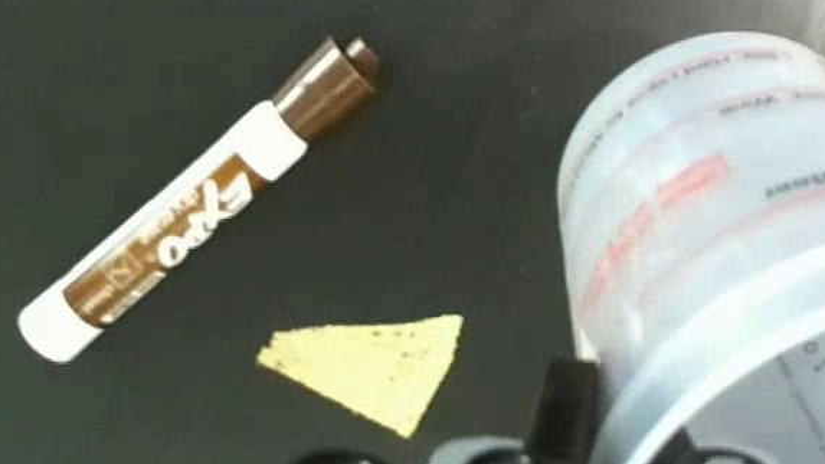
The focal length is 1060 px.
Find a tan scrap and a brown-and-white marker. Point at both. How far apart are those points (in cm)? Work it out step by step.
Tan scrap: pixel (370, 368), depth: about 30.0 cm
Brown-and-white marker: pixel (166, 221), depth: about 28.1 cm
Difference in the image plane: about 6.7 cm
Depth difference = 30.0 - 28.1 = 1.9 cm
Total distance = sqrt(difference in the image plane^2 + depth difference^2) = sqrt(6.7^2 + 1.9^2) = 7.0 cm
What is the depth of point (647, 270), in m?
0.154
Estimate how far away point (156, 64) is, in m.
0.284
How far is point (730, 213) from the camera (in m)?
0.149
